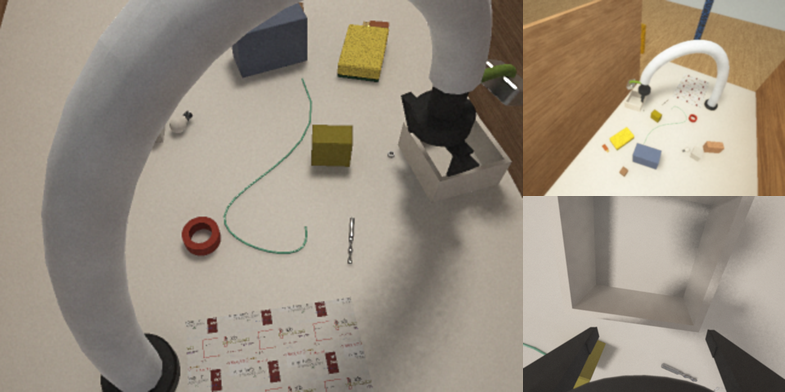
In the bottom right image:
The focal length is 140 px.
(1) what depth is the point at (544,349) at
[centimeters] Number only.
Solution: 20
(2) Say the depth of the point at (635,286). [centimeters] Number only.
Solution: 15
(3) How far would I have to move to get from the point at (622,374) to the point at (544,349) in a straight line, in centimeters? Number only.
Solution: 12
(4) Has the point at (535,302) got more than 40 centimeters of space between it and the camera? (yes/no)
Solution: no
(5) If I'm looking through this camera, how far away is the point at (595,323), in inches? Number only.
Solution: 7
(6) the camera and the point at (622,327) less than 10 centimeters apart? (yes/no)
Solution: no
